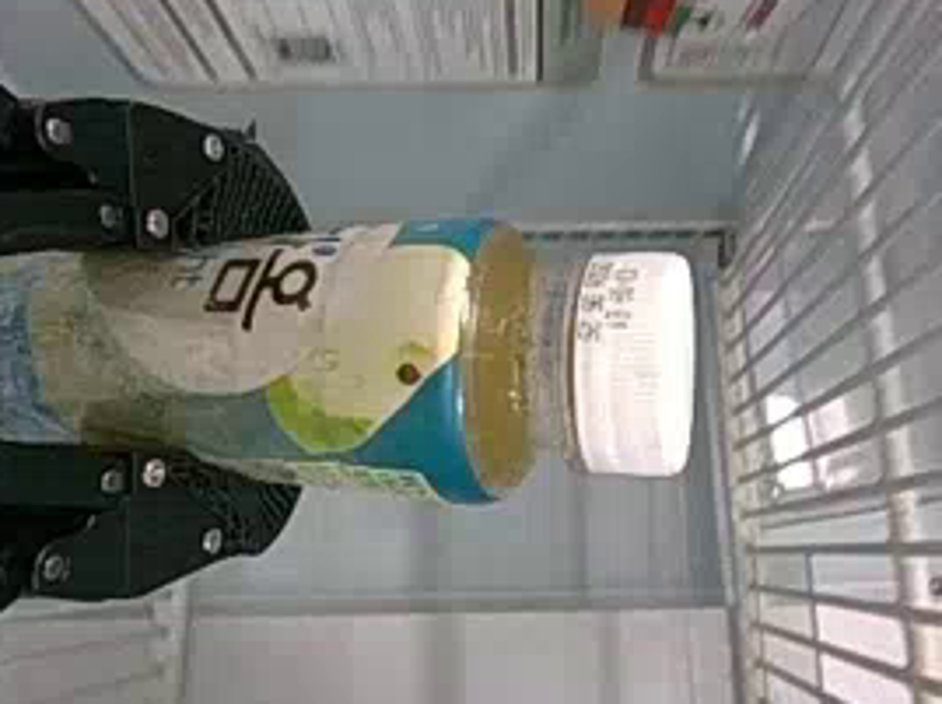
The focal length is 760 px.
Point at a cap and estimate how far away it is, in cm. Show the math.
Location: (635, 295)
Edges: (633, 253), (633, 474)
Span in pixels = 474 − 253 = 221 px
Real span ≈ 4.1 cm
Distance from the camera = focal length × real span / span in pixels = 760 × 4.1 / 221 = 14.1 cm
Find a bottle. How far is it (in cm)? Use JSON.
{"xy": [393, 355], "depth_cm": 13.4}
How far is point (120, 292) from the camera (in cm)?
15.2
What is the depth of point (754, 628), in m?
0.35
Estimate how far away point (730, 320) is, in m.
0.39
